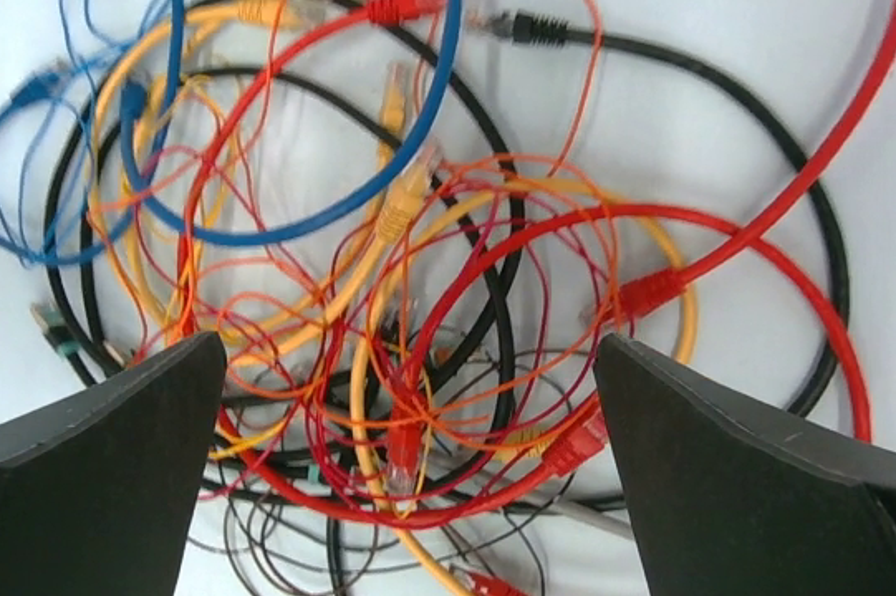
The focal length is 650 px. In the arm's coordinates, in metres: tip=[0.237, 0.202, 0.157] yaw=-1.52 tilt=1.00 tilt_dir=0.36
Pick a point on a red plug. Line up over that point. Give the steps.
Red plug: at (403, 5)
Spot straight below the gripper: (551, 327)
Gap right in the picture: about -0.056 m
Gap up in the picture: about 0.140 m
Picture right, in the arm's axes = (cos(yaw), sin(yaw)) = (cos(-1.52), sin(-1.52)) = (0.051, -0.999)
Picture up, in the arm's axes = (-sin(yaw), cos(yaw)) = (0.999, 0.051)
Move = gap right * picture right + gap up * picture up = -0.056 * (0.051, -0.999) + 0.140 * (0.999, 0.051) = (0.137, 0.063) m
Goal = tip + move = (0.237, 0.202) + (0.137, 0.063) = (0.374, 0.265) m
Length of the move = sqrt(0.137^2 + 0.063^2) = 0.151 m
Lined up before the move (within 0.02 m)? 0.151 >= 0.02, so no
